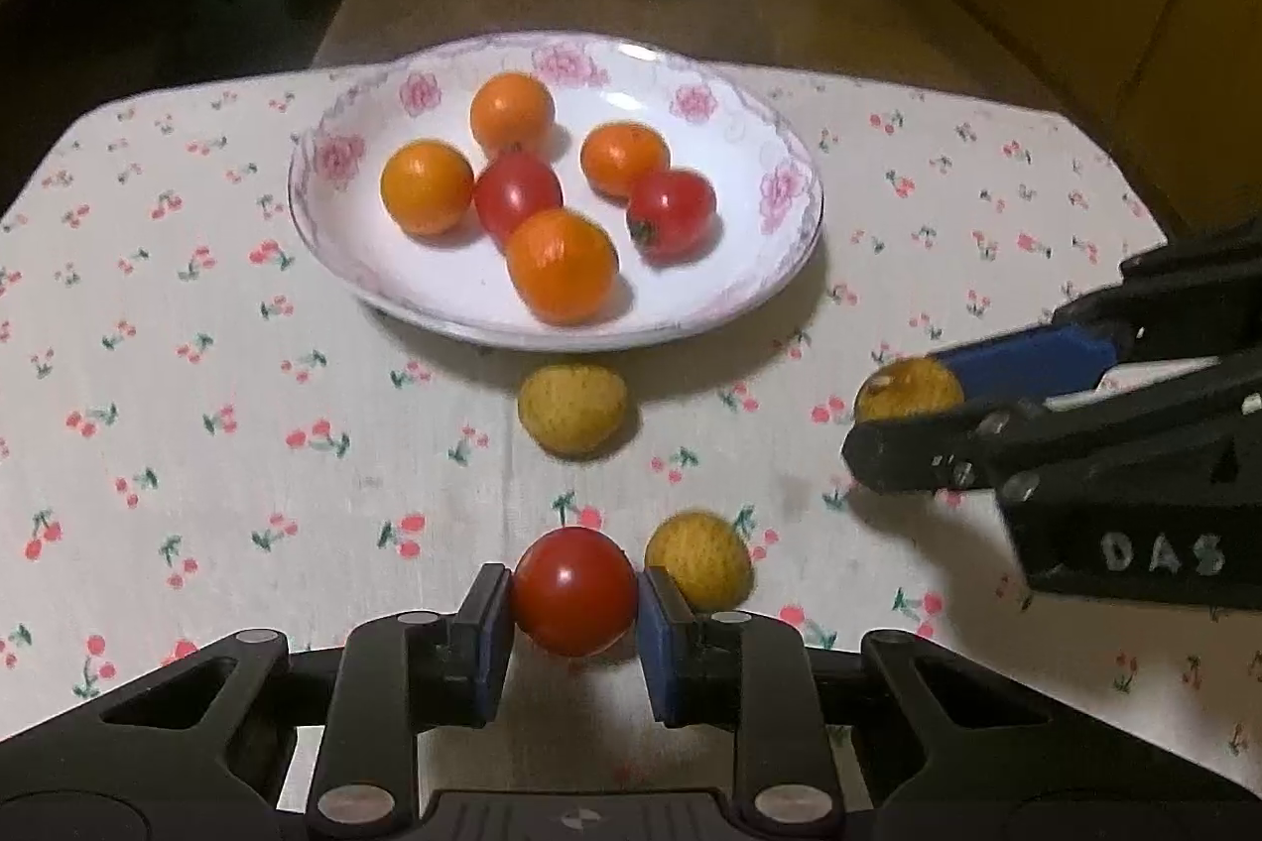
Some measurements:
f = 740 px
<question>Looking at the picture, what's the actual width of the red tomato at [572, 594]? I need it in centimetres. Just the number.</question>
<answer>2.6</answer>
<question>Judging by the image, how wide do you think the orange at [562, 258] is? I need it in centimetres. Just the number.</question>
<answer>3.1</answer>
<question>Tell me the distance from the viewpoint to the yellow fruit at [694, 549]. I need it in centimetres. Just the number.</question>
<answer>17.5</answer>
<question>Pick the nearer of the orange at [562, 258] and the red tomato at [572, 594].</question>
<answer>red tomato</answer>
